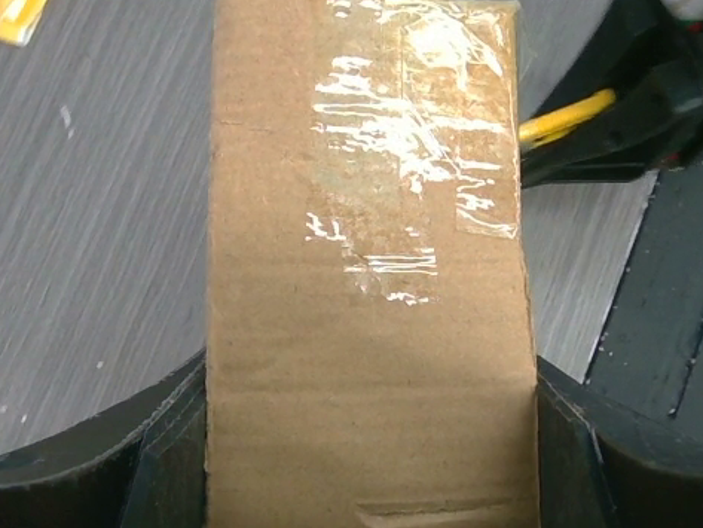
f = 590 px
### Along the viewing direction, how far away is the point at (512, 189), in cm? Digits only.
11.1

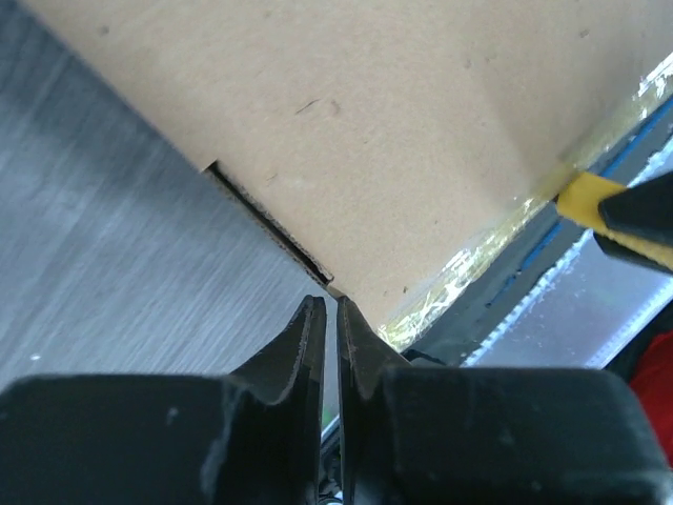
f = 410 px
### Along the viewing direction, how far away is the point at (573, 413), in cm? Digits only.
3.2

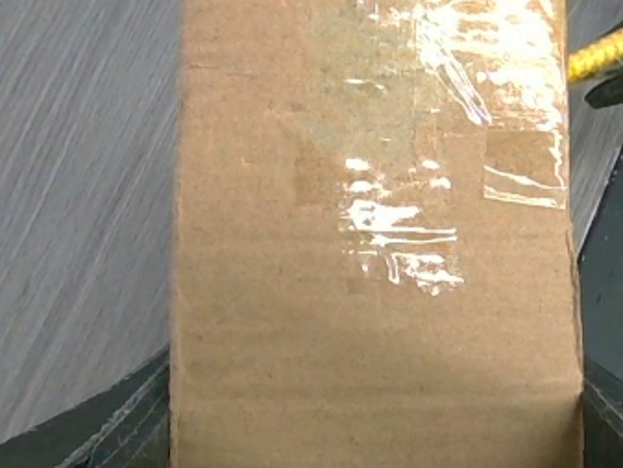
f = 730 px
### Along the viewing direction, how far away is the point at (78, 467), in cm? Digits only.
8.3

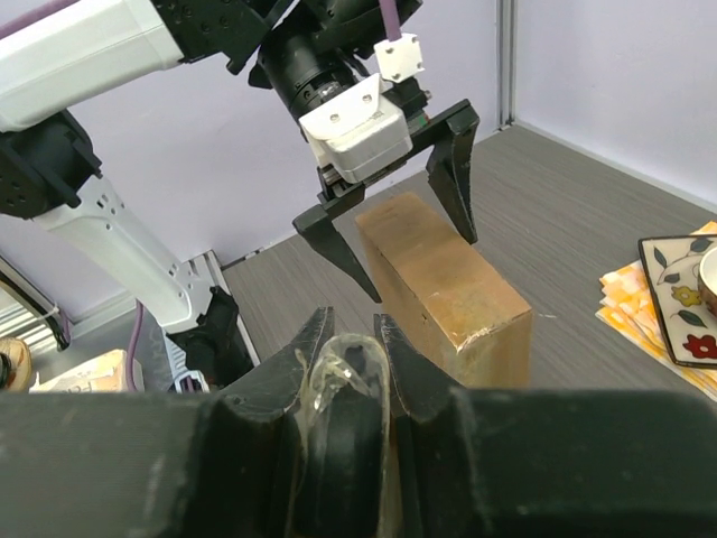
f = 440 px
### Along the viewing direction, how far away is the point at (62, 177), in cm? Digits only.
38.9

